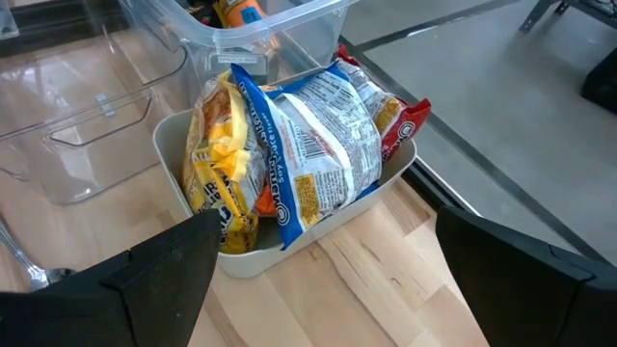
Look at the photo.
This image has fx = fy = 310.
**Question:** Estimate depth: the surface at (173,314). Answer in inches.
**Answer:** 2.9 inches

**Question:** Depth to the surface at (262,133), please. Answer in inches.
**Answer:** 8.7 inches

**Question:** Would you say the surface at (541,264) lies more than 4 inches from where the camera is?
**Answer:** No

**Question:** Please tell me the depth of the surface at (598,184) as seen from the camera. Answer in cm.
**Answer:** 154.2 centimeters

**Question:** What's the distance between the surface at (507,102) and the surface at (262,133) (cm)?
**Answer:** 206.1 centimeters

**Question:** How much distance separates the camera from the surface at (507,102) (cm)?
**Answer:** 184.0 centimeters

